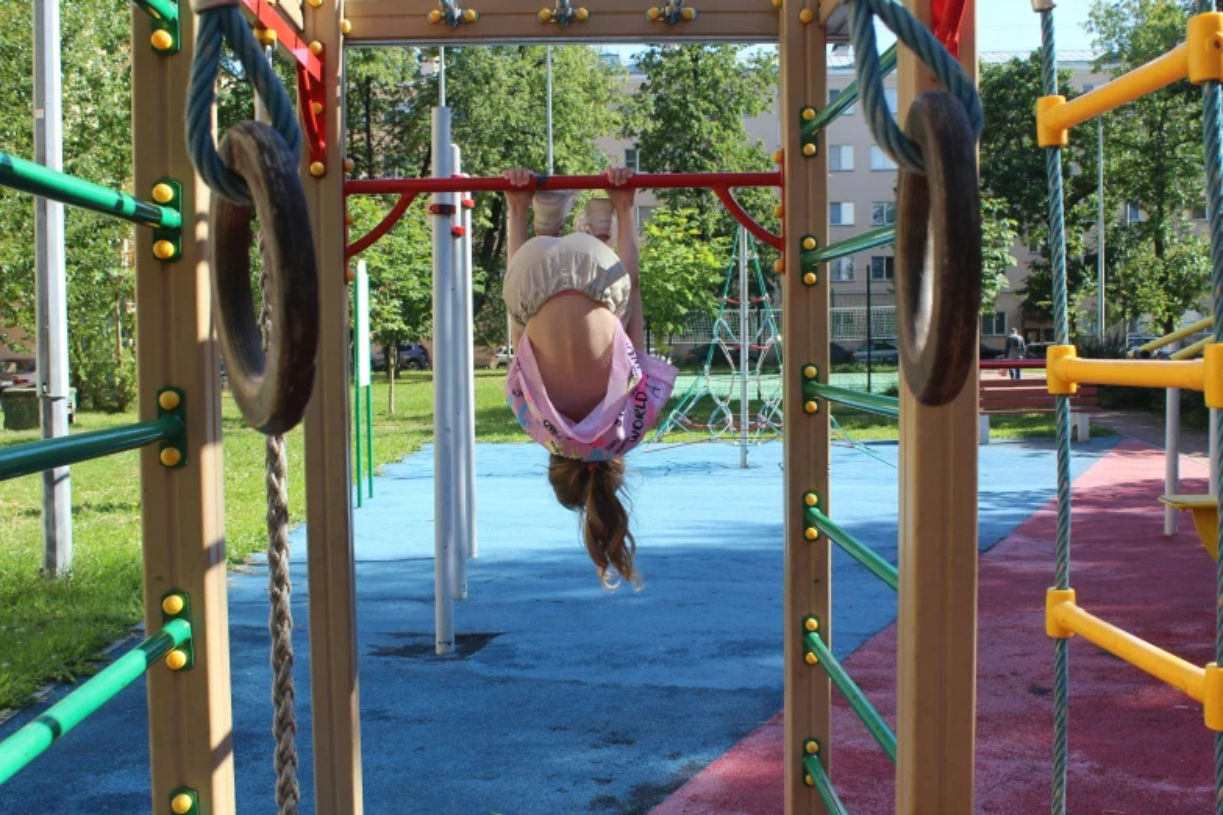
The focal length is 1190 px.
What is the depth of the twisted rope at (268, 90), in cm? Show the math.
Opposite edges: (218, 3), (298, 162)
Actual span ~ 15.8 cm
Span in pixels = sqrt((298 - 218)**2 + (162 - 3)**2) = 178 px
Depth = focal length * actual span / span in pixels = 1190 * 15.8 / 178 = 105.6 cm
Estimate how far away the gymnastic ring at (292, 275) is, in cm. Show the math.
Opposite edges: (264, 123), (264, 433)
Actual span ~ 24.4 cm
Span in pixels = 433 - 123 = 310 px
Depth = focal length * actual span / span in pixels = 1190 * 24.4 / 310 = 93.7 cm
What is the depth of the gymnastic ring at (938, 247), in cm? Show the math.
Opposite edges: (938, 90), (938, 407)
Actual span ~ 24.8 cm
Span in pixels = 407 - 90 = 317 px
Depth = focal length * actual span / span in pixels = 1190 * 24.8 / 317 = 93.1 cm
